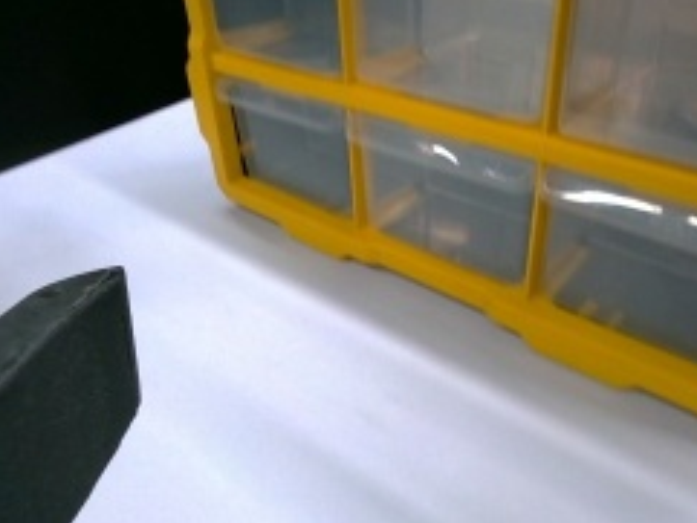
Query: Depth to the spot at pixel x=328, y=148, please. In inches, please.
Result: The depth is 15.6 in.
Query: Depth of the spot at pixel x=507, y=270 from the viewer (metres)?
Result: The camera is 0.338 m from the spot at pixel x=507, y=270.
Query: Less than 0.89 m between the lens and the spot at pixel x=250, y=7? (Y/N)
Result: Y
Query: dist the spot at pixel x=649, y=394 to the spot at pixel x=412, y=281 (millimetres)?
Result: Looks like 150 mm.
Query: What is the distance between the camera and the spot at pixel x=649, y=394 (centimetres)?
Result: 30.1 cm, roughly.
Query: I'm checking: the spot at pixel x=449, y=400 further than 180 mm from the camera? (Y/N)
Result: Y
